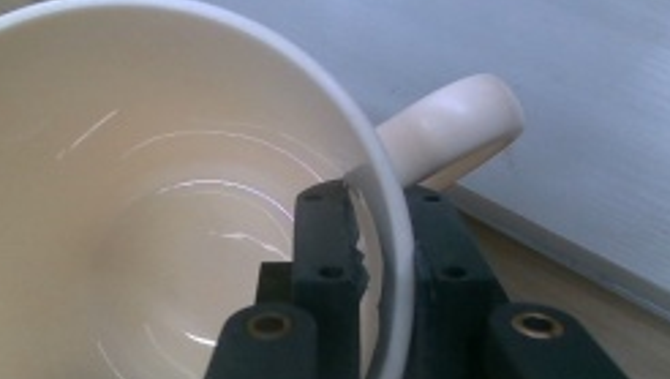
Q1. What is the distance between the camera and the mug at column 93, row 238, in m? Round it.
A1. Close to 0.17 metres.

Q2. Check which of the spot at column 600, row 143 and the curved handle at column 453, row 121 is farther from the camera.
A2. The spot at column 600, row 143 is further.

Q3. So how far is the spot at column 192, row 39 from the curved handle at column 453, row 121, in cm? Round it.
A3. It comes to 6 centimetres.

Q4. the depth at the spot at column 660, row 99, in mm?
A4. 216 millimetres, roughly.

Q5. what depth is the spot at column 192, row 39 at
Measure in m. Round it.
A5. It's roughly 0.12 metres from the lens.

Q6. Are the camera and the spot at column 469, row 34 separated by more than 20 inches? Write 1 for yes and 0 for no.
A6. 0

